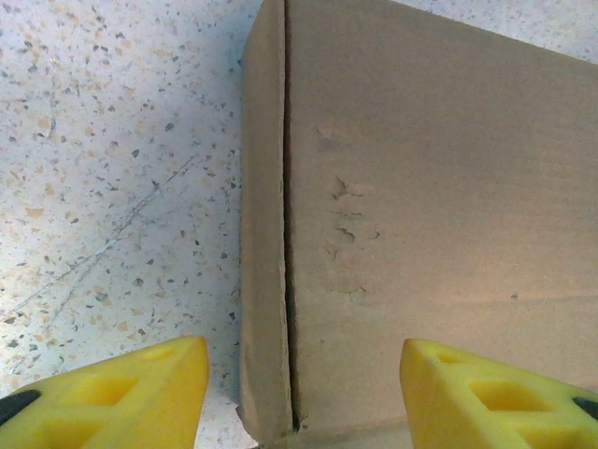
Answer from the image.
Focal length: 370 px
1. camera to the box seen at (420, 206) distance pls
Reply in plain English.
The camera is 15.1 cm from the box seen at (420, 206).
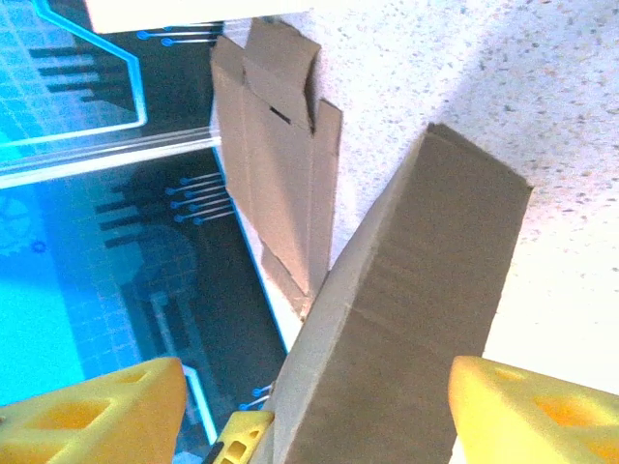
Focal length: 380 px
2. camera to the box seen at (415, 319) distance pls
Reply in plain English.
The camera is 13.6 cm from the box seen at (415, 319).
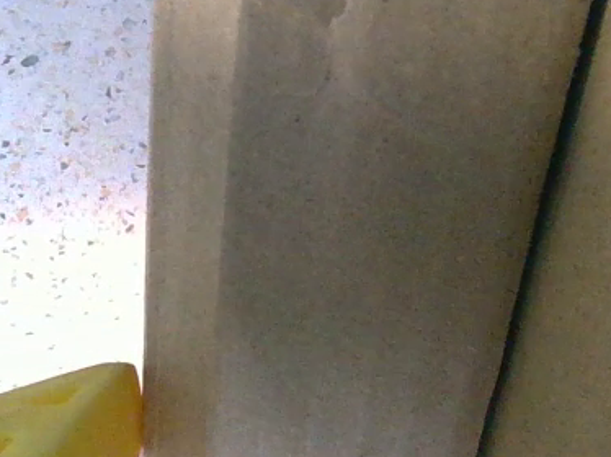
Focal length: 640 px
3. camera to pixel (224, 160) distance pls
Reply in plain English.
The camera is 6.3 cm from pixel (224, 160).
